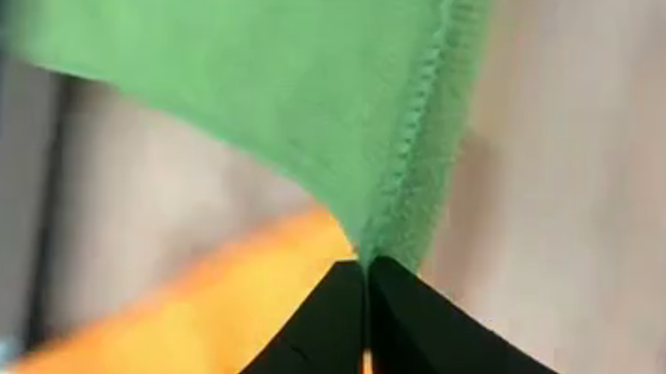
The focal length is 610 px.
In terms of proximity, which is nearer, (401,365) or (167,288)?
(401,365)

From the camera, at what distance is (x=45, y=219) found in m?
0.35

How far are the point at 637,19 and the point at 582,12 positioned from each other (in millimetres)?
24

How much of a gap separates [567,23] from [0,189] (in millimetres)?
323

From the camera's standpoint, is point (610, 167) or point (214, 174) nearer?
point (610, 167)

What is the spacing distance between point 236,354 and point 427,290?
0.837 ft

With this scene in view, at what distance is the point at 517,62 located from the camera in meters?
0.29

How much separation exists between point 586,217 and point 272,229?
155mm

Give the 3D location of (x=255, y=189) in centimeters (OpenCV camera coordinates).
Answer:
(-4.2, 0.1, 32.1)

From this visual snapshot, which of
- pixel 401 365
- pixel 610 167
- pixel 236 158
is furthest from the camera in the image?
pixel 236 158

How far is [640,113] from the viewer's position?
285mm

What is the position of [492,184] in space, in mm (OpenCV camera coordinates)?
(77, -2, 299)

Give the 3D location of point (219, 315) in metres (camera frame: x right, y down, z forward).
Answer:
(-0.062, 0.069, 0.325)

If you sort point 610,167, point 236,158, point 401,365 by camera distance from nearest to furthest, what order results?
point 401,365 → point 610,167 → point 236,158

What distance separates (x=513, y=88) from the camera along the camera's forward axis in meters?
0.29

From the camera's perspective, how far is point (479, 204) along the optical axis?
0.988 ft

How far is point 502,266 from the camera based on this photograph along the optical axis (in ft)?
0.99

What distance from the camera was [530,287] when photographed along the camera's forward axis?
0.985 feet

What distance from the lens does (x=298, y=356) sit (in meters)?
0.07

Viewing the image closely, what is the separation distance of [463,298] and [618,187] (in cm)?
9.0

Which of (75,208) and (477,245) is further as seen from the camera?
(75,208)

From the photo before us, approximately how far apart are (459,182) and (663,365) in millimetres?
128

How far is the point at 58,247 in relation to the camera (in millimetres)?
346
